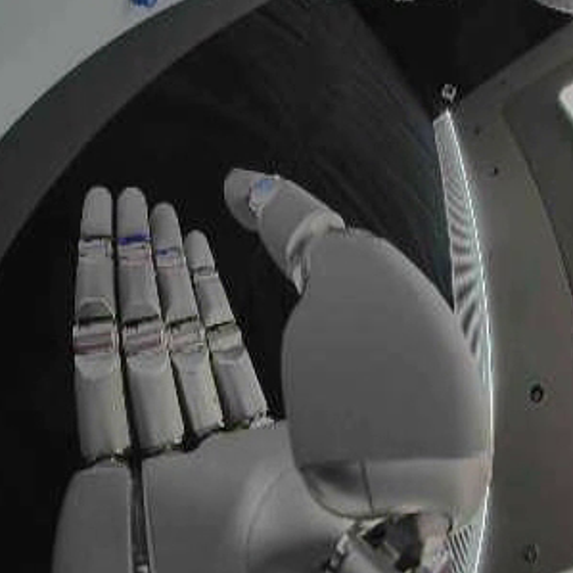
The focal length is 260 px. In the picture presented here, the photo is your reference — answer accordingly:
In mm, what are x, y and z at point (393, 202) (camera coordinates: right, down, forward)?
(623, -385, 1388)

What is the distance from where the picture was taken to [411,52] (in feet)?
7.184

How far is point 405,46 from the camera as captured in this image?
2166 millimetres

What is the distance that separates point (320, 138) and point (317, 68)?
429mm

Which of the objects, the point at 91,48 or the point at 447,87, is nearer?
the point at 91,48

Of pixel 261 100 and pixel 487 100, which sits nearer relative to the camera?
pixel 261 100

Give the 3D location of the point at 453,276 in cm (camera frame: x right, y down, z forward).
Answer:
(130.6, -5.1, 178.4)

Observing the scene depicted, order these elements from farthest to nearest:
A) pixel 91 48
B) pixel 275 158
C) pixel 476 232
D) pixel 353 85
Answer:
pixel 476 232 → pixel 353 85 → pixel 275 158 → pixel 91 48

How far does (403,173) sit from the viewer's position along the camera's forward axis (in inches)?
62.38

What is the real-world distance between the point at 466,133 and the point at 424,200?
45.88 inches

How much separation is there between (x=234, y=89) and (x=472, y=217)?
198.6 centimetres

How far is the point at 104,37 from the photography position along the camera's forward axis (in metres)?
0.151

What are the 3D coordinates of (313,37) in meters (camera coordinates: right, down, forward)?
(0.176, -1.186, 1.254)

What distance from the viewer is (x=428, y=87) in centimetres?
242.3

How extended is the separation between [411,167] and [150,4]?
1.947 m

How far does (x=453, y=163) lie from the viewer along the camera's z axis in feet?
7.184

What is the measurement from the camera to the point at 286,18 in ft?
3.721

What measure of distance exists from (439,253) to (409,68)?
74.32 inches

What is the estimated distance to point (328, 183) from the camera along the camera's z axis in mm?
1035

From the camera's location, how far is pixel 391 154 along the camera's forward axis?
1.529m

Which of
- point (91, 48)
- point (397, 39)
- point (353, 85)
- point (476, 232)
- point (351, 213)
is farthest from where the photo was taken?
point (397, 39)

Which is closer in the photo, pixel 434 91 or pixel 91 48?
pixel 91 48

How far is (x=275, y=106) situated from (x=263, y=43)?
1.059ft
